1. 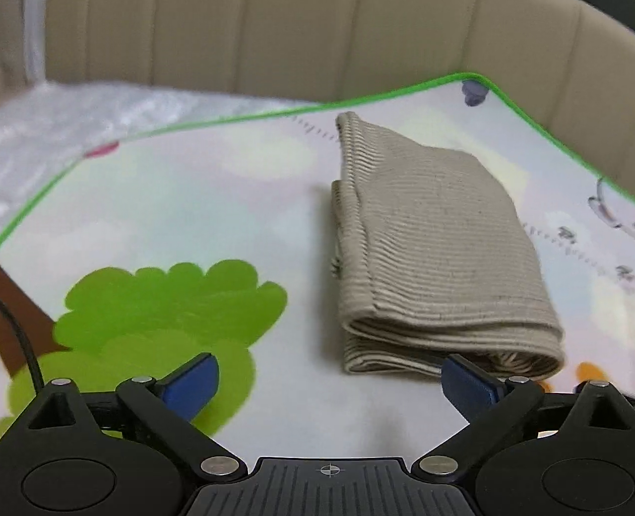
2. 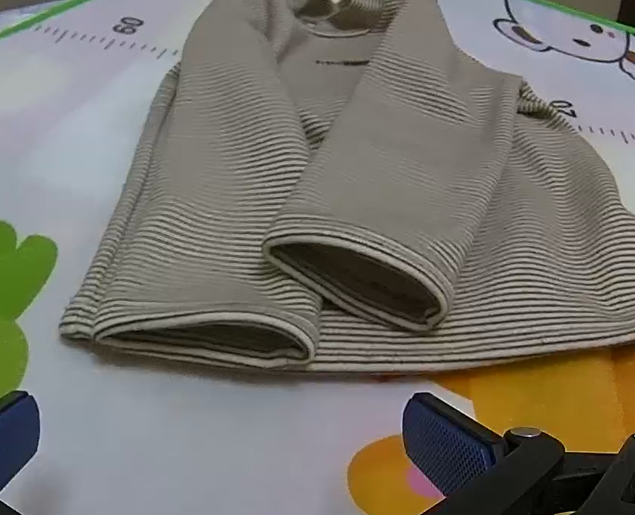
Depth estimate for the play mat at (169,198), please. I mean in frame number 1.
About 31.1cm.

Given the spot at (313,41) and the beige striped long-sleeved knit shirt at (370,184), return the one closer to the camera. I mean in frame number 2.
The beige striped long-sleeved knit shirt at (370,184).

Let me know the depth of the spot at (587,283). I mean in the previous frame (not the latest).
About 31.3cm.

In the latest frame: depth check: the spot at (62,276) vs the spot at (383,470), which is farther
The spot at (62,276).

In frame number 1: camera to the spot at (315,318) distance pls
About 24.2cm.

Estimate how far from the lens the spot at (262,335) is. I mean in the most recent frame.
About 21.8cm.

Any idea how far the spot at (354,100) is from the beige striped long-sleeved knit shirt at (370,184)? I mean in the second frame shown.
About 9.5cm.

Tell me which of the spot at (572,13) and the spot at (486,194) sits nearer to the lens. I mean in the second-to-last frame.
The spot at (486,194).

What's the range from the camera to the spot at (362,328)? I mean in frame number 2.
About 23.6cm.

